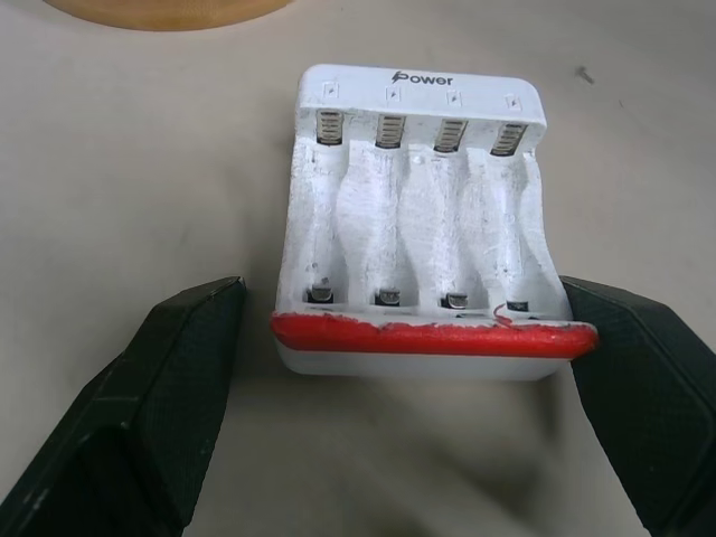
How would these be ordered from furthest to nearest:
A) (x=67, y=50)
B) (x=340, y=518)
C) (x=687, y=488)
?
(x=67, y=50), (x=340, y=518), (x=687, y=488)

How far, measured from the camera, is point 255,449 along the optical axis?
0.281ft

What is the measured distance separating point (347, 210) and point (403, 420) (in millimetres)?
47

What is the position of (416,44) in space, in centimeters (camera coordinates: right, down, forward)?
(2.0, -7.9, 15.3)

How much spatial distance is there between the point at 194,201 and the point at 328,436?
67 millimetres

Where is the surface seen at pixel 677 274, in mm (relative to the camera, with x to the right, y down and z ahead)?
(81, 1, 111)

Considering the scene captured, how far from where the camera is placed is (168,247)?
0.106 metres

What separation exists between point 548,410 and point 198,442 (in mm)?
71

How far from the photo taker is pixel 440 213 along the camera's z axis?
10.1 cm

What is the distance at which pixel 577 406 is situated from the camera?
9.5 cm

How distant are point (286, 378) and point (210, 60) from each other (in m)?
0.110

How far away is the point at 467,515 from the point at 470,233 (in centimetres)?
5.8

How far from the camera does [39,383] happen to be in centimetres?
8.9

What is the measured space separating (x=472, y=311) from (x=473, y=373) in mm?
14

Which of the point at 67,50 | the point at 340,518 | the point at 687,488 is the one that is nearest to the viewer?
the point at 687,488

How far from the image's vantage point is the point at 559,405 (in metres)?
0.095

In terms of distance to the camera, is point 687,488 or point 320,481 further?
point 320,481

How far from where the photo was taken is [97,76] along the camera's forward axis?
13.7 centimetres

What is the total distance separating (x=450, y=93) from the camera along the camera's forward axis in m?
0.106

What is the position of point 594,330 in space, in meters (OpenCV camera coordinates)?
(0.042, 0.011, 0.079)

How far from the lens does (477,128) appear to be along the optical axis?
10.6 centimetres

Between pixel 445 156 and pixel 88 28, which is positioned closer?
pixel 445 156
